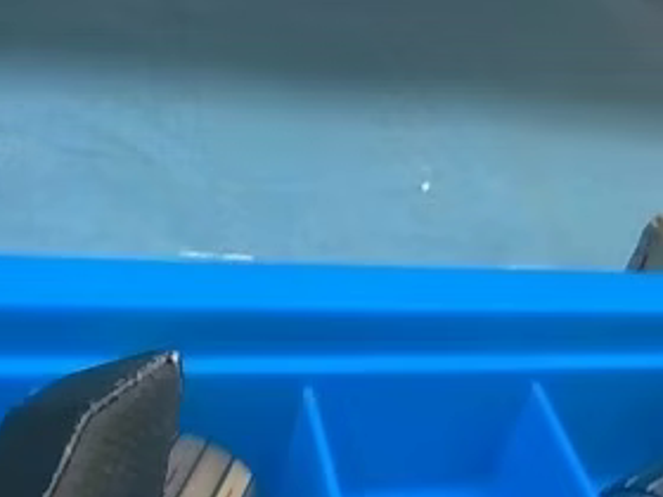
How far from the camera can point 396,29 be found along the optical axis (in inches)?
16.81

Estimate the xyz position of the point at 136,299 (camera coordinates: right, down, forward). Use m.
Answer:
(-0.035, 0.009, 0.169)

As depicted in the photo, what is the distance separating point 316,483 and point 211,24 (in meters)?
0.262

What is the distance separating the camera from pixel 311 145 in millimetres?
331

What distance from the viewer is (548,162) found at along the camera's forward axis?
359 millimetres

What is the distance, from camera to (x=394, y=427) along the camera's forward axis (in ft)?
0.632

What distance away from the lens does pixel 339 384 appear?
18.4 centimetres

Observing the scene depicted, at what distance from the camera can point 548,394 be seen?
0.654 feet

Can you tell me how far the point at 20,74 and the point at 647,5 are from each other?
0.362 meters

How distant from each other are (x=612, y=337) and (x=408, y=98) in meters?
0.192

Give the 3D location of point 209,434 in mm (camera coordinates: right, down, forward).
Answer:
(-24, 36, 181)

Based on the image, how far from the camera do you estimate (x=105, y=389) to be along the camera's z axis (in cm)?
8.9

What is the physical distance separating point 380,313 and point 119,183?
13.4 centimetres

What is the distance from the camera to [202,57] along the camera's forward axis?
0.365 m

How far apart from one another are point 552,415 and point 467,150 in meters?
0.174

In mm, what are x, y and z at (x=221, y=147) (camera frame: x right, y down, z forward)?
(-37, -34, 317)

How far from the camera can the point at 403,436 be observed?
7.64 inches

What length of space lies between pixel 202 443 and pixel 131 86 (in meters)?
0.197
